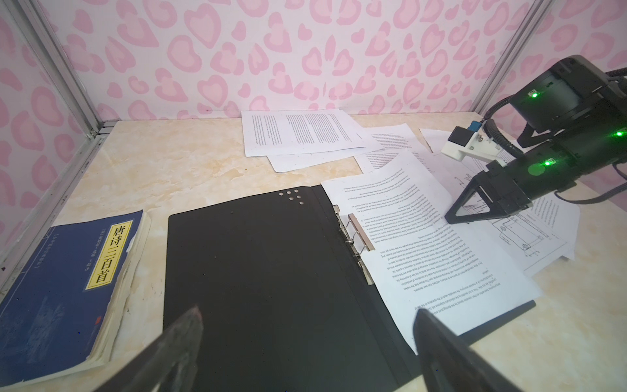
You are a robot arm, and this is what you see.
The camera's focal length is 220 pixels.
sideways move to the folder seen at (258, 271): 6.2 centimeters left.
sideways move to the dark blue booklet seen at (67, 281): 28.3 centimeters left.
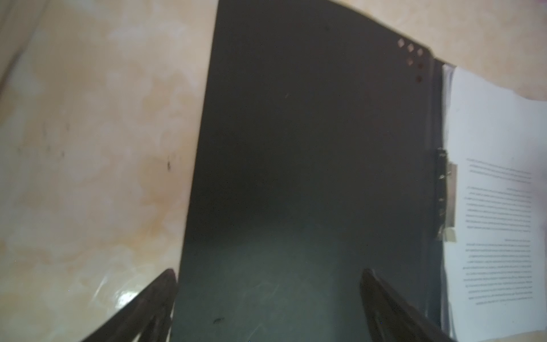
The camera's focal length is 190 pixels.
sideways move to the shiny clip seen at (449, 201): 21.4 centimeters right.
sideways move to the folder seen at (295, 177): 2.5 centimeters right.
